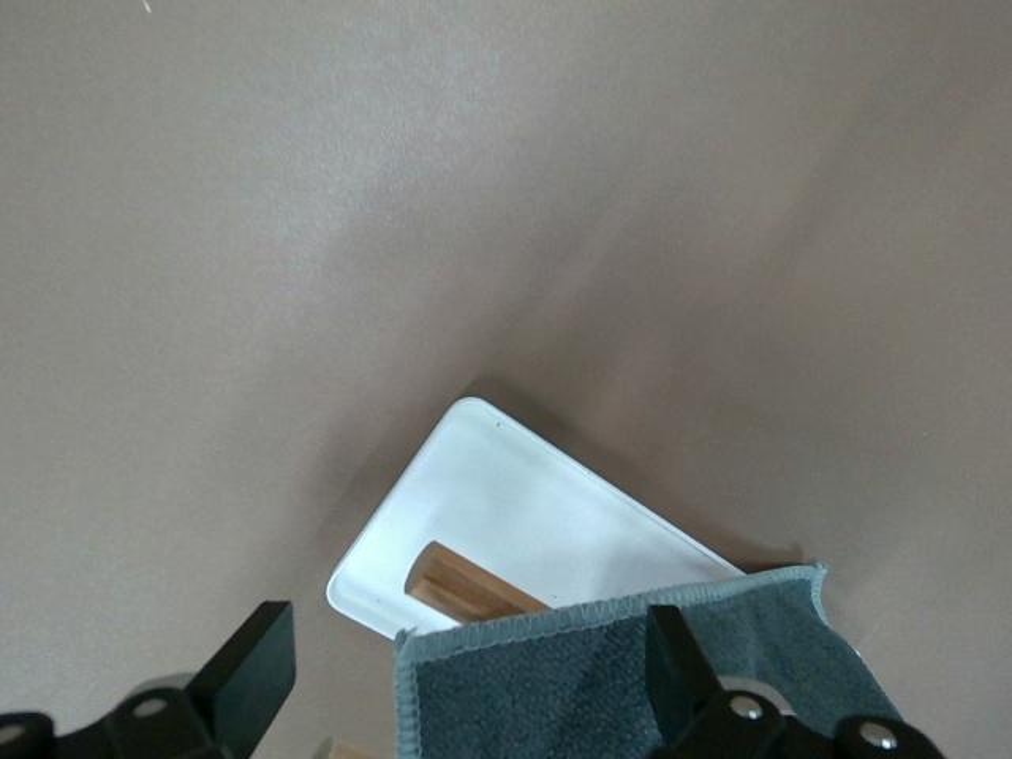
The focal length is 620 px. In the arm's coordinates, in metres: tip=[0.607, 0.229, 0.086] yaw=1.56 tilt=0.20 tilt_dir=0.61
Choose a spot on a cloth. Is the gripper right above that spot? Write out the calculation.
Cloth: at (532, 687)
Going straight down, the gripper lands at: (472, 618)
Error right in the image ≈ 0.013 m
Error up in the image ≈ -0.006 m
Image right, in the arm's axes = (cos(yaw), sin(yaw)) = (cos(1.56), sin(1.56)) = (0.011, 1.000)
Image up, in the arm's axes = (-sin(yaw), cos(yaw)) = (-1.000, 0.011)
Move = error right · image right + error up · image up = 0.013 · (0.011, 1.000) + (-0.006) · (-1.000, 0.011) = (0.006, 0.013) m
Goal = tip + move = (0.607, 0.229) + (0.006, 0.013) = (0.613, 0.242) m
Length of the move = √(0.006² + 0.013²) = 0.014 m
Lined up (within 0.02 m)? 0.014 < 0.02, so yes
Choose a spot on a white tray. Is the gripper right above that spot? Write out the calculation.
White tray: at (486, 489)
Going straight down, the gripper lands at: (472, 618)
Error right in the image ≈ 0.011 m
Error up in the image ≈ -0.004 m
Image right, in the arm's axes = (cos(yaw), sin(yaw)) = (cos(1.56), sin(1.56)) = (0.011, 1.000)
Image up, in the arm's axes = (-sin(yaw), cos(yaw)) = (-1.000, 0.011)
Move = error right · image right + error up · image up = 0.011 · (0.011, 1.000) + (-0.004) · (-1.000, 0.011) = (0.004, 0.011) m
Goal = tip + move = (0.607, 0.229) + (0.004, 0.011) = (0.611, 0.240) m
Length of the move = √(0.004² + 0.011²) = 0.012 m
Lined up (within 0.02 m)? 0.012 < 0.02, so yes
